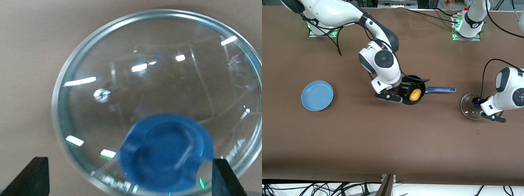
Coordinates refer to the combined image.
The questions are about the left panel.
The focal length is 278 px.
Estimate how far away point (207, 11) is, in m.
0.20
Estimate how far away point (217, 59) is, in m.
0.21
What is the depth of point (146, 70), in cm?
21.5
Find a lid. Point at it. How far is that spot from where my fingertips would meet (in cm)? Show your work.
Where the fingertips would meet: pixel (131, 163), depth ≈ 16.4 cm
Lid: pixel (161, 78), depth ≈ 21.8 cm
Forward = object depth - fingertip depth = 21.8 - 16.4 = 5.4 cm
Right of the fingertips ≈ 2.0 cm
Down from the fingertips ≈ -4.7 cm
Total distance = √(forward² + right² + down²) = √(5.4² + 2.0² + (-4.7)²) = 7.4 cm
